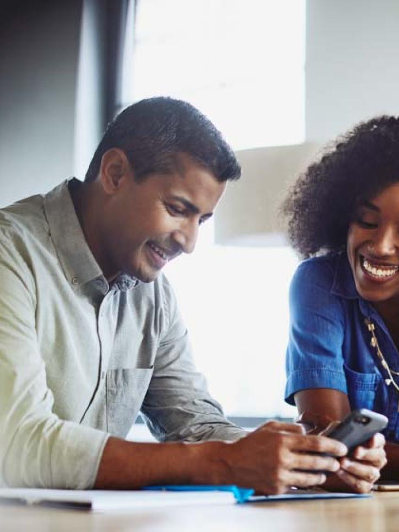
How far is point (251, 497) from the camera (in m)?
1.294
